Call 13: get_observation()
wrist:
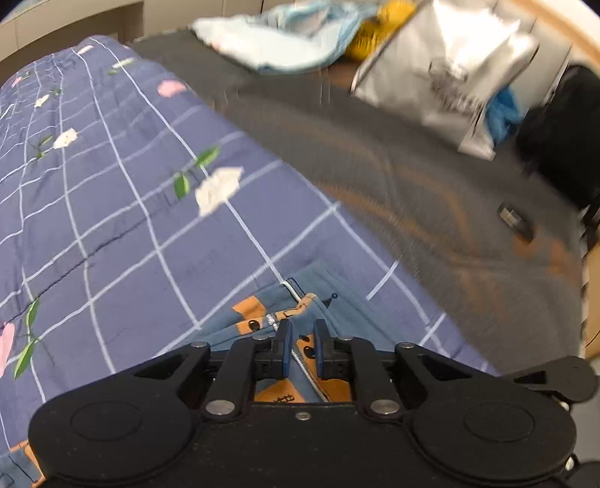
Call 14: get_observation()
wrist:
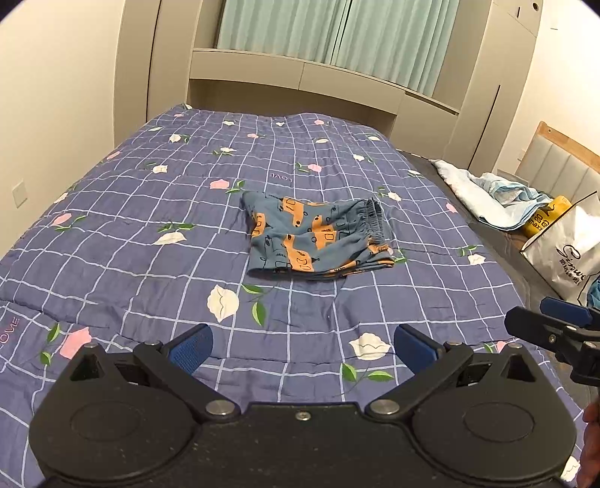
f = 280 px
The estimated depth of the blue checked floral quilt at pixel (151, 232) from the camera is 41cm.
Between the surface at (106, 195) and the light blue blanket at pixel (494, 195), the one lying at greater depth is the light blue blanket at pixel (494, 195).
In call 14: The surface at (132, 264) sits 34cm from the camera.
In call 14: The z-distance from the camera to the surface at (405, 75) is 181cm.
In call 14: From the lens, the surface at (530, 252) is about 71cm away.
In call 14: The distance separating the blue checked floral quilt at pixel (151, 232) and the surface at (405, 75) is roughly 229cm.
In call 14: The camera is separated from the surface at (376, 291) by 39cm.
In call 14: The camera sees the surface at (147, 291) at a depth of 31cm.
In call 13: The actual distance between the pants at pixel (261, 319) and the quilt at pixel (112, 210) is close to 17cm.
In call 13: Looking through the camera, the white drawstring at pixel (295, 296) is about 19cm away.
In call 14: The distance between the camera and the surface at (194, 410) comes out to 6cm.
